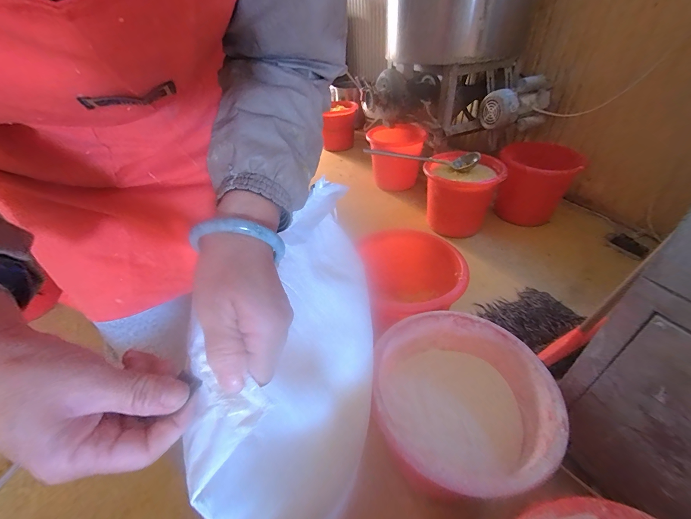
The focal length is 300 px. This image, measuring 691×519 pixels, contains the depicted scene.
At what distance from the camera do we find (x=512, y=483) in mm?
436

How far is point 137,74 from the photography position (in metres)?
0.18

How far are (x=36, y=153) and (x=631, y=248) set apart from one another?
5.774ft

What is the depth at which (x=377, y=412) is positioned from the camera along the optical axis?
1.721ft

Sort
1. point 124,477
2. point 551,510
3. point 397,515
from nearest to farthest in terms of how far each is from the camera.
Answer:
1. point 551,510
2. point 397,515
3. point 124,477

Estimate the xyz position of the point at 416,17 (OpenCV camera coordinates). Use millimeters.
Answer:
(296, -1012, 1256)

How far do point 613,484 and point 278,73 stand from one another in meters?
0.82

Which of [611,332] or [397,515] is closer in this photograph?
[611,332]

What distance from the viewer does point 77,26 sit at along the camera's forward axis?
0.14 m

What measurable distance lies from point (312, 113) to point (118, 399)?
24.9 cm

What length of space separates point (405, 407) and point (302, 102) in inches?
24.98

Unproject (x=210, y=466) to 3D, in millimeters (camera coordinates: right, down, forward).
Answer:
(-81, 124, 180)

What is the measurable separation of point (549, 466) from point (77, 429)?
575 millimetres

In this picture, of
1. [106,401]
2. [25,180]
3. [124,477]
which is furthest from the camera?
[124,477]

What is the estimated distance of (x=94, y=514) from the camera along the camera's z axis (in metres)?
0.66

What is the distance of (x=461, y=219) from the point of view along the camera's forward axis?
46.45 inches

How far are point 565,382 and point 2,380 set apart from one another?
0.75 meters

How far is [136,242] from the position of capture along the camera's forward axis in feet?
1.34

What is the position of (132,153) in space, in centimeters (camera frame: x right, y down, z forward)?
(-25.4, -12.6, 35.7)

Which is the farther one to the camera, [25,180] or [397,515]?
[397,515]

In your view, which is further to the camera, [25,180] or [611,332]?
[611,332]

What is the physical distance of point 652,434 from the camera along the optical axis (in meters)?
0.47

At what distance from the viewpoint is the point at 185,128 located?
36.7cm
